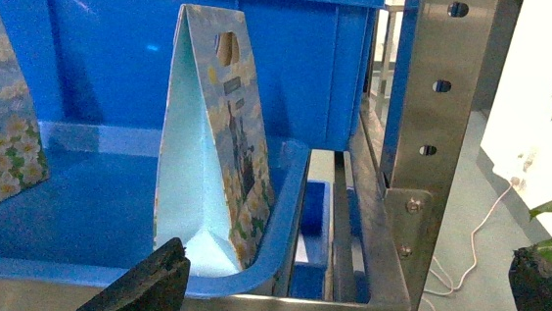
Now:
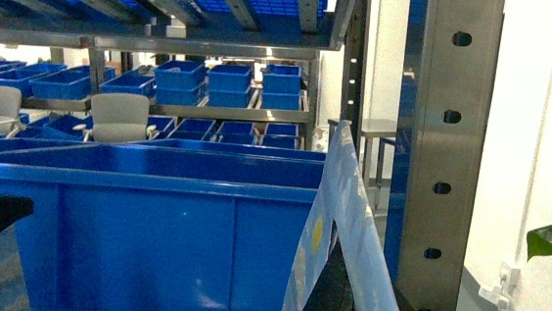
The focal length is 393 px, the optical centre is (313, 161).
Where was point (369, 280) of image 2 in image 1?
on the gripper
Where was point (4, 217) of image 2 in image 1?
moved
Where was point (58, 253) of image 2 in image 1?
[57, 60]
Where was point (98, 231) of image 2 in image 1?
[95, 35]
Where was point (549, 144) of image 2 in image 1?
out of view
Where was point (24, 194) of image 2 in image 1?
out of view
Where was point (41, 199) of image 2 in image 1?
out of view
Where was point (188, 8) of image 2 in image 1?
out of view
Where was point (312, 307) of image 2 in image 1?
on the gripper
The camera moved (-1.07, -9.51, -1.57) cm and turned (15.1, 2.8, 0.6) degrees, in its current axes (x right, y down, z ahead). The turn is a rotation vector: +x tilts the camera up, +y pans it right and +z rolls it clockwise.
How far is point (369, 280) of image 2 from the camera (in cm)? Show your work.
Same point in image 1: it moves with the camera, so can't triangulate
Estimated depth ≈ 7.5 cm
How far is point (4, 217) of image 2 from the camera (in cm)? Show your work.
Same point in image 1: it moved, so can't triangulate
Estimated depth ≈ 24.1 cm
